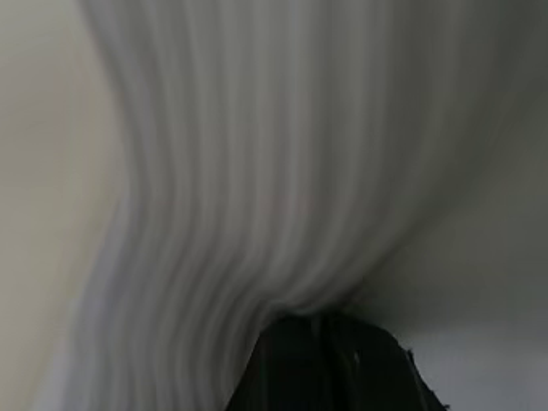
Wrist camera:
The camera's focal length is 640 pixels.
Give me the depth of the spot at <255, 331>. around 78 millimetres
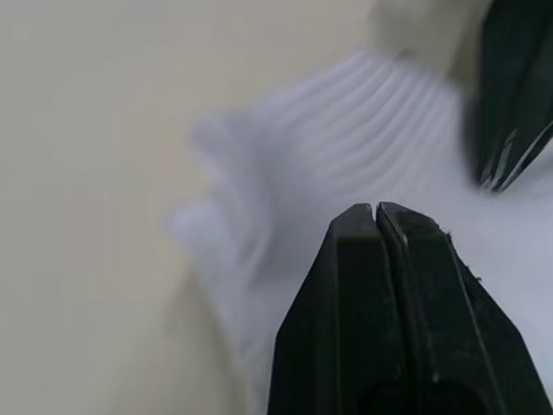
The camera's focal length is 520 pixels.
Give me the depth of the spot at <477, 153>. around 127 millimetres
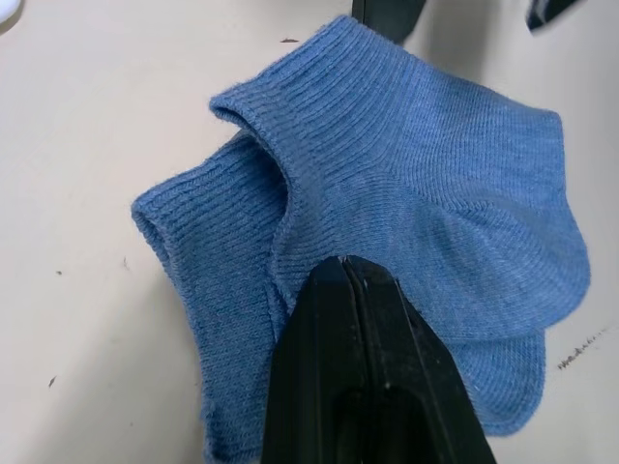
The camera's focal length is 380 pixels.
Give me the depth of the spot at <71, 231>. around 115 millimetres
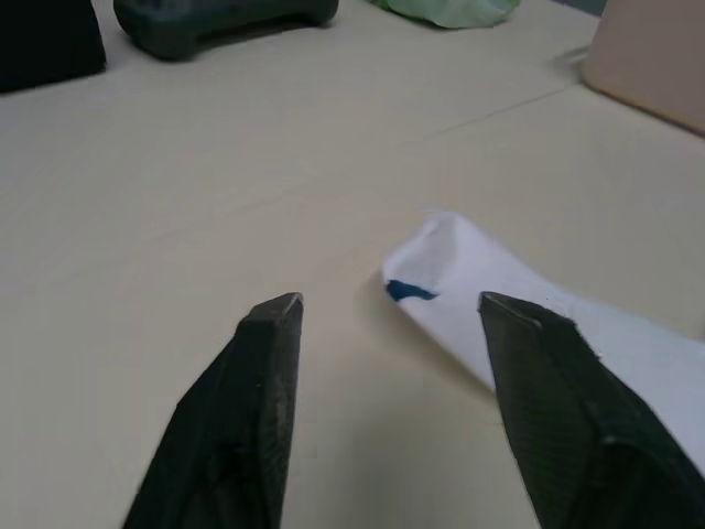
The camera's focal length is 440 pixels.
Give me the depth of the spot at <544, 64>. around 456 millimetres
